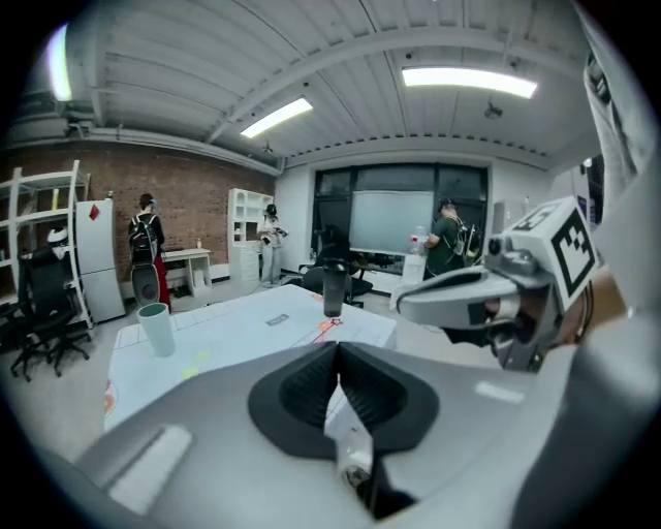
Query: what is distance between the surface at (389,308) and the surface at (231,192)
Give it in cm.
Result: 372.0
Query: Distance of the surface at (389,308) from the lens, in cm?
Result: 238.2
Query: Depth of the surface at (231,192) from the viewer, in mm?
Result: 2681
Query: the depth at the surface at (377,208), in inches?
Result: 121.2
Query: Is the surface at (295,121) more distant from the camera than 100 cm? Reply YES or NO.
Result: YES
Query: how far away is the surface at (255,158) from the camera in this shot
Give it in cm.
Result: 317.8
